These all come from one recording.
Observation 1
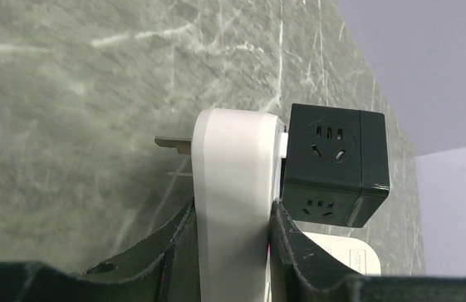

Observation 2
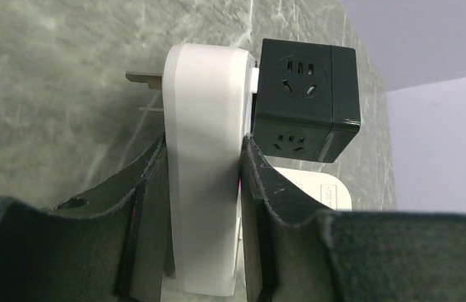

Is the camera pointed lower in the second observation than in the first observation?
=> yes
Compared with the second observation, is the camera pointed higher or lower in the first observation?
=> higher
